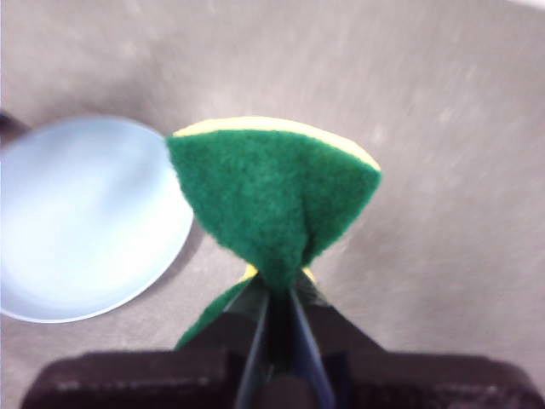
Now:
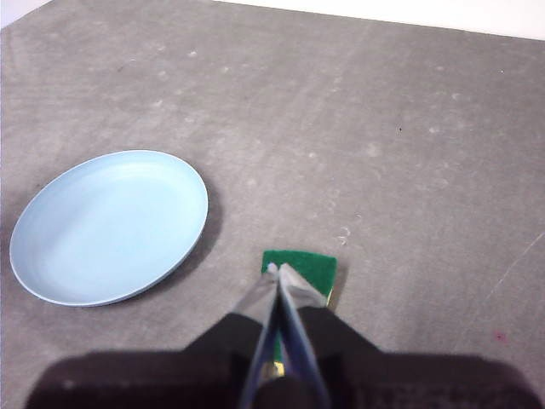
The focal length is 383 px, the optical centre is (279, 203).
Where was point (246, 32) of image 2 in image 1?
out of view
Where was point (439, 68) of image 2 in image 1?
[456, 36]
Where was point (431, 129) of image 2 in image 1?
[443, 115]
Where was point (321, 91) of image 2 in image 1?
[324, 52]
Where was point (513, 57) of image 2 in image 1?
[534, 31]
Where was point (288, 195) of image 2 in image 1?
hidden
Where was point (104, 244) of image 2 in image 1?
[71, 237]
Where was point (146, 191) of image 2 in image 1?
[120, 170]
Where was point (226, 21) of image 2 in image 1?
out of view
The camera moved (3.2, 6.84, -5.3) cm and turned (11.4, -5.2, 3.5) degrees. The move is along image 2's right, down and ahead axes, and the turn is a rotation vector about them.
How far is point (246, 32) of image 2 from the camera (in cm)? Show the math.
Same point in image 1: out of view, so can't triangulate
Estimated depth ≈ 70.1 cm
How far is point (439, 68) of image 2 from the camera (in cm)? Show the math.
Same point in image 1: (456, 36)
Lens distortion: small
Without the rotation = (456, 36) rotated by (-11.4, 5.2, -3.5) degrees = (478, 104)
Shift in x = 478 - 439 = 39 px
Pixels from centre = 478 - 279 = 199 px
Depth = (focal length · move right - pixels from centre · move ahead) / shift = (383 · 3.2 - 199 · (-5.3)) / 39 = (1225.6 - (-1054.7)) / 39 = 2280.3 / 39 = 58.5 cm
